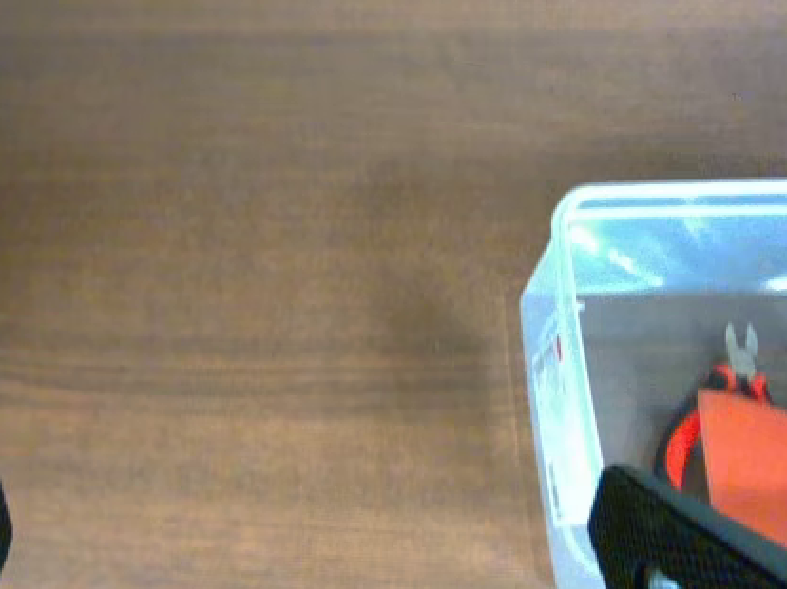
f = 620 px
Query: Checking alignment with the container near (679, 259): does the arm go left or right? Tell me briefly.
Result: From what I can see, right.
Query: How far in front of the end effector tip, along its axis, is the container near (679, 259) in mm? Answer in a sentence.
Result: It's 222mm.
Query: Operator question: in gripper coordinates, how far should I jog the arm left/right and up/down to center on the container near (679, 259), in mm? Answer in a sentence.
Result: Go 196mm to the right and 58mm down.
